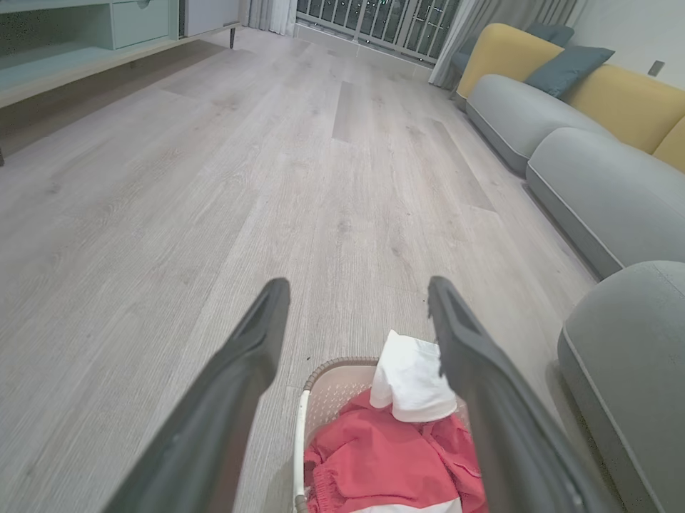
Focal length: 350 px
Input: Give the depth of pixel 359,488 relative to the camera. [millimeters] Spell it out.
Output: Four hundred fifty-one millimetres
Input: Which object has the greater depth, pixel 148,96 or pixel 262,71?
Output: Pixel 262,71
Input: Determine whether pixel 322,43 or pixel 228,209 is closer to the camera.
Output: Pixel 228,209
Input: Pixel 284,214 — depth, in millimeters? Spell it out.
Output: One thousand thirty millimetres
Input: Quick one: depth of pixel 618,217, in millimeters? Spell it out.
Output: One thousand one hundred seventeen millimetres
